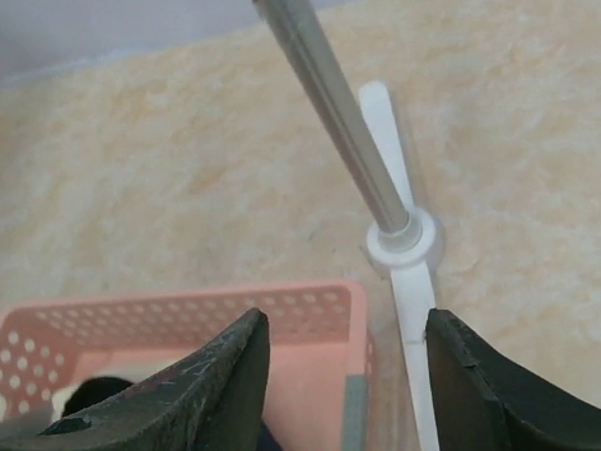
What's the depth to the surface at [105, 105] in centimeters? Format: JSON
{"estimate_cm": 72.3}
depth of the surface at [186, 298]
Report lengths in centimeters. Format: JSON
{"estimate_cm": 38.9}
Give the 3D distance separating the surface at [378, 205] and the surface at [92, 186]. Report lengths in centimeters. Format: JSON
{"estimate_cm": 38.2}
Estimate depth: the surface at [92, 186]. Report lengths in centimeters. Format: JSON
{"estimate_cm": 63.6}
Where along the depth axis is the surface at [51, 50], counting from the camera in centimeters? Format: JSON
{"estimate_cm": 79.0}
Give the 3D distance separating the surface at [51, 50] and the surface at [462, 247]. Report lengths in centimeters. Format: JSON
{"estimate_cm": 64.0}
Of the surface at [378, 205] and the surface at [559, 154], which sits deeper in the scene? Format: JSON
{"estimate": "surface at [559, 154]"}
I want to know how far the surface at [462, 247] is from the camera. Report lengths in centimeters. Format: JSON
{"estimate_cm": 42.6}
